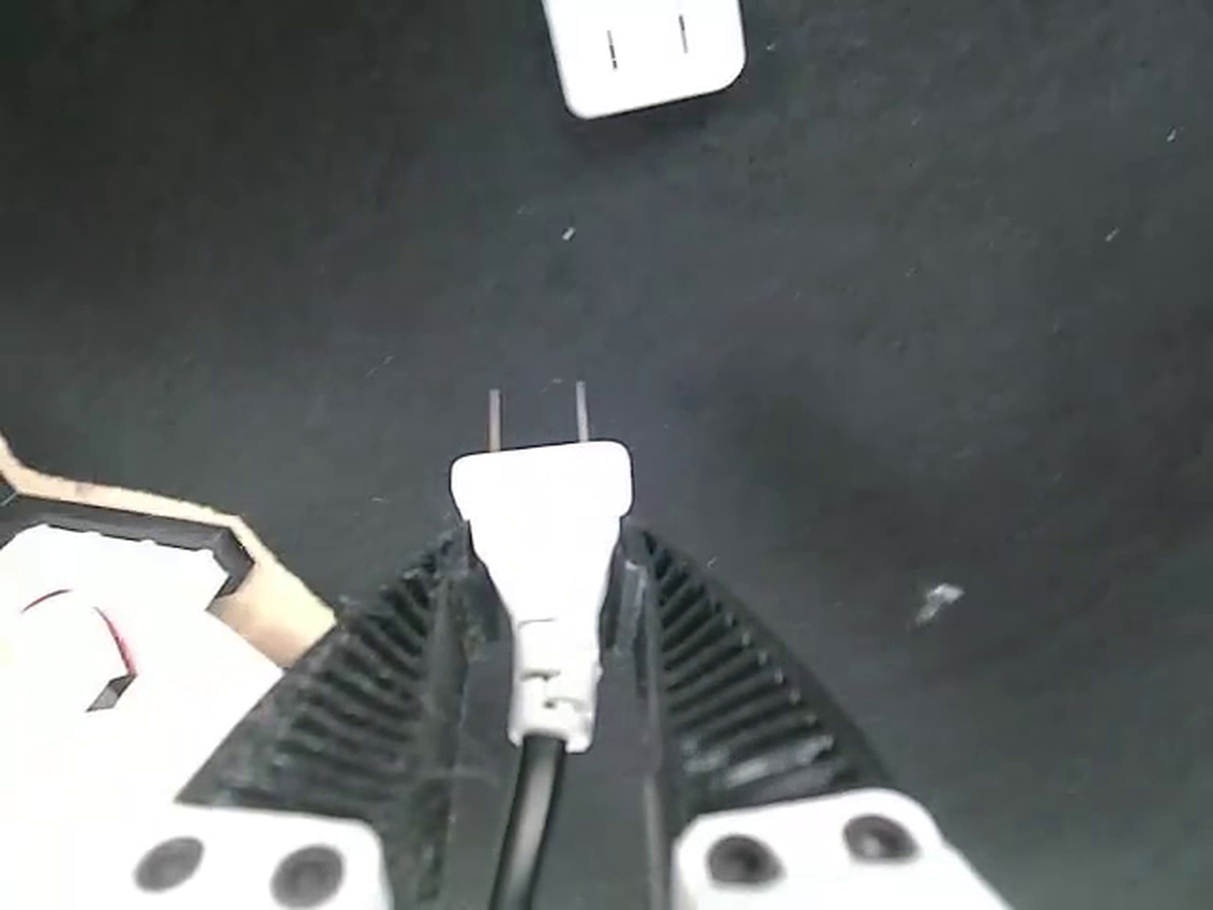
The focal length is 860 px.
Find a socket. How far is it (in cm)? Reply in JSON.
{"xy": [645, 46], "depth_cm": 14.3}
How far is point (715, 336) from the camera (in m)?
0.19
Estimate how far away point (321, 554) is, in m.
0.22
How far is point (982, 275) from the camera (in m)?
0.18
